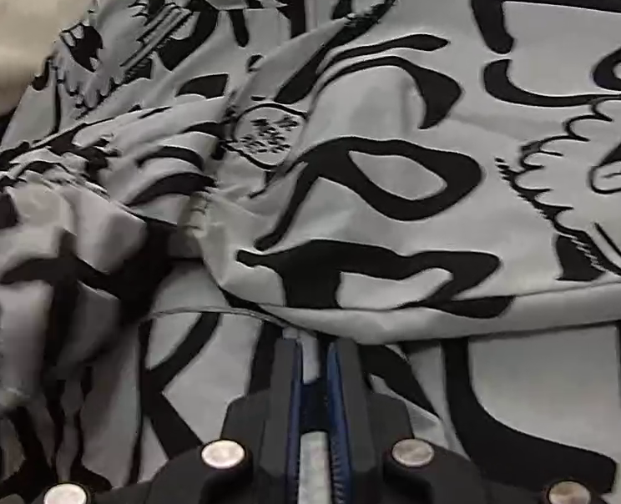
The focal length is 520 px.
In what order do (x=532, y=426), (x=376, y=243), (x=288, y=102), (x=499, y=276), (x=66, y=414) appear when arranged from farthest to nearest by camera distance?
(x=288, y=102), (x=66, y=414), (x=376, y=243), (x=499, y=276), (x=532, y=426)

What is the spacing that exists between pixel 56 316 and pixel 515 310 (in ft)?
0.545

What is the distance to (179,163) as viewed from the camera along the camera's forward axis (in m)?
0.234

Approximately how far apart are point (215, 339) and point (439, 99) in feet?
0.463

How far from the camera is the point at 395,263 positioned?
0.592 ft

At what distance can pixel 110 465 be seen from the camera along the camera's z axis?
0.587 feet

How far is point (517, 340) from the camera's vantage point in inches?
6.13

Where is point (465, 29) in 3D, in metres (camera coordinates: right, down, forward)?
(0.081, -0.115, 0.240)

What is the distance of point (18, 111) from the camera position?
14.23 inches

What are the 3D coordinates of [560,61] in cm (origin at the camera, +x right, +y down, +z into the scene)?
(11.8, -8.8, 20.8)

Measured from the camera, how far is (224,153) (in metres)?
0.254

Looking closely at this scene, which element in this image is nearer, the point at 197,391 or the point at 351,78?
the point at 197,391

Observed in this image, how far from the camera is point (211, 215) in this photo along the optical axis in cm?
21.9

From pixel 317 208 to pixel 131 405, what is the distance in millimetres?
106

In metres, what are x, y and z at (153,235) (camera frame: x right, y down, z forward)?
(-0.066, -0.006, 0.209)

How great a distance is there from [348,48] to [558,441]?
0.722 feet

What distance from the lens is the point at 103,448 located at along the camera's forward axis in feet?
0.620

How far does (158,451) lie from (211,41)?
267mm

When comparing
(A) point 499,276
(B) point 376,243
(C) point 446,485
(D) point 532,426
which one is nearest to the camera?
(C) point 446,485

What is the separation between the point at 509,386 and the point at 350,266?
71mm

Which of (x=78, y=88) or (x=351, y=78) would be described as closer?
(x=351, y=78)

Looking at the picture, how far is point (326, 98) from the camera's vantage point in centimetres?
23.9

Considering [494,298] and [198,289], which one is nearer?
[494,298]
